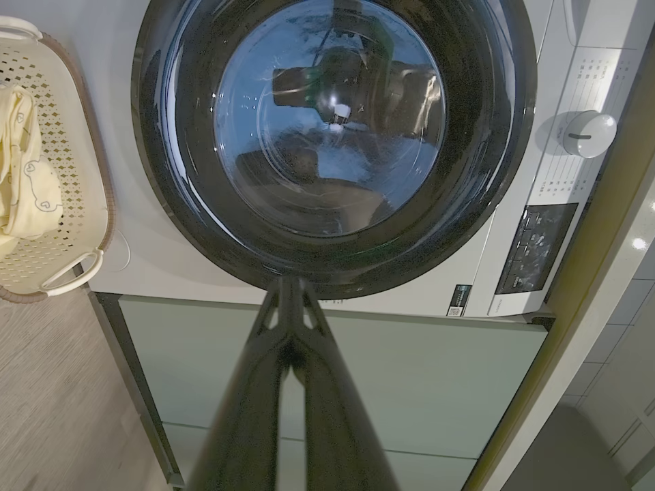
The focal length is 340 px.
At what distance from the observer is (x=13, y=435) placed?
0.47 metres

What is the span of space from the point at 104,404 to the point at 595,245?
3.213 ft

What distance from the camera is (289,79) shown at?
16.97 inches

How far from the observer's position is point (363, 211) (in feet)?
1.60

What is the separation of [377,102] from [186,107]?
0.818 ft

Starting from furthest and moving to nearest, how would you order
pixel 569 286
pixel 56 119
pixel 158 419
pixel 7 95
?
pixel 158 419, pixel 569 286, pixel 56 119, pixel 7 95

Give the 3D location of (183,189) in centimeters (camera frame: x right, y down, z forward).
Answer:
(-20.2, -7.8, 44.8)

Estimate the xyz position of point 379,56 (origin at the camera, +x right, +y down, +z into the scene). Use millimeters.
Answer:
(63, -233, 410)

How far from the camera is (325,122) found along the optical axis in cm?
45.4

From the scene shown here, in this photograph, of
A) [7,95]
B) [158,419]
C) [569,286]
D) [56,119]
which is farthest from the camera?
[158,419]

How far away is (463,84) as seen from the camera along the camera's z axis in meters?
0.40

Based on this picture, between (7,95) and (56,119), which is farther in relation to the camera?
(56,119)

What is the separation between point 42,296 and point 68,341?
309mm

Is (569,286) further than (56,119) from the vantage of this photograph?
Yes

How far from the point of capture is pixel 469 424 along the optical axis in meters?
0.70

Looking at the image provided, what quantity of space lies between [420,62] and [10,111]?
19.47 inches

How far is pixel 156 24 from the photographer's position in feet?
1.16

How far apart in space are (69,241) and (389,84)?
50.5cm

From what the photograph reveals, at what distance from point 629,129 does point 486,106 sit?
0.633 ft

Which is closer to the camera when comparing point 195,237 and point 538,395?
point 195,237

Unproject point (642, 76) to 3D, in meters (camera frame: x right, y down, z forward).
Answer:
(0.368, -0.198, 0.402)

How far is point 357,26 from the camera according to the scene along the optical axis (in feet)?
1.29

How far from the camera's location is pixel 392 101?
437mm
